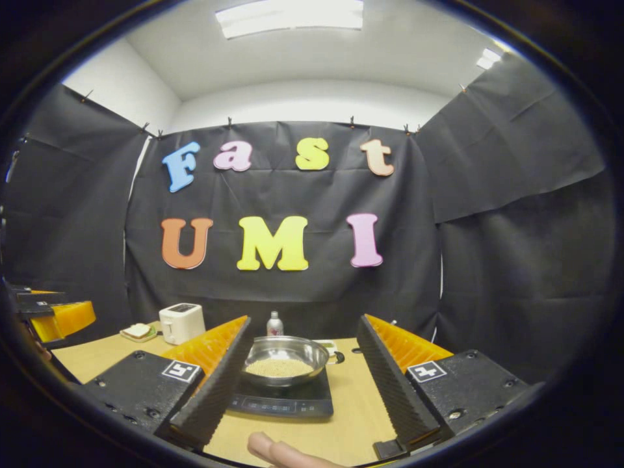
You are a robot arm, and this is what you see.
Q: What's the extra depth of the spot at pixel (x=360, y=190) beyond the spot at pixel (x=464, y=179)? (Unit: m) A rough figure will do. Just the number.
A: 0.34
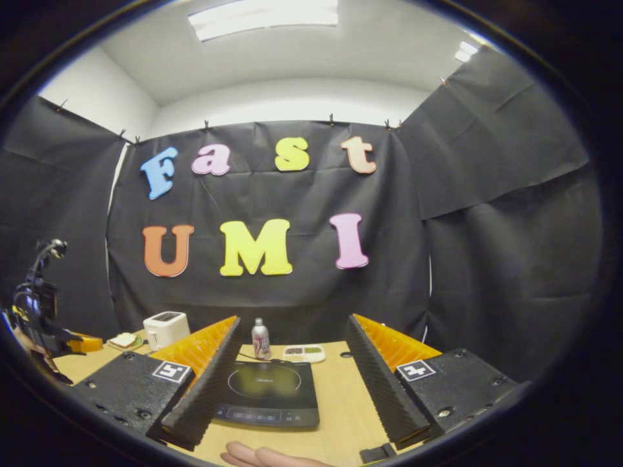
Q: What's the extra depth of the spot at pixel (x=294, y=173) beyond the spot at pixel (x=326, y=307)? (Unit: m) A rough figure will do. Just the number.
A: 0.19
